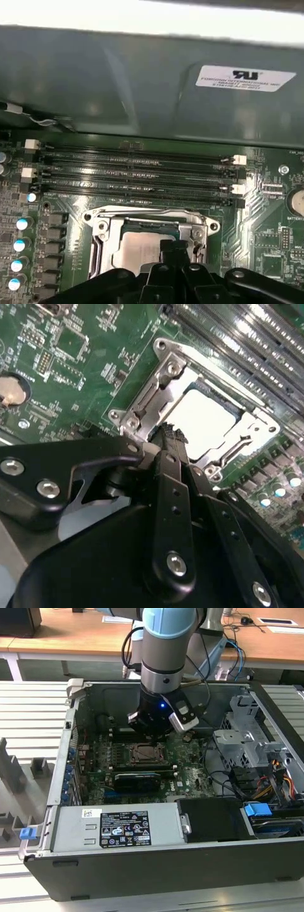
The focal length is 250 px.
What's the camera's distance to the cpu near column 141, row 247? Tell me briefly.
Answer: Somewhere near 17.7 cm.
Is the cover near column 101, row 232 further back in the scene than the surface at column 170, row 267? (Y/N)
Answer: Y
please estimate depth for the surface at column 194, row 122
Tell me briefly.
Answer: About 14.9 cm.
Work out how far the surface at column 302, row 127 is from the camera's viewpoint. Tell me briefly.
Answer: About 13.9 cm.
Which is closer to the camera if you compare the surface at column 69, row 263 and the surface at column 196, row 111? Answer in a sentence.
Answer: The surface at column 196, row 111 sits closer.
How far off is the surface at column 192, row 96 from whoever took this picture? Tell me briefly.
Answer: Roughly 10.7 cm.
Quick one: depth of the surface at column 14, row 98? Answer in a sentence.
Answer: It's roughly 13.9 cm from the lens.
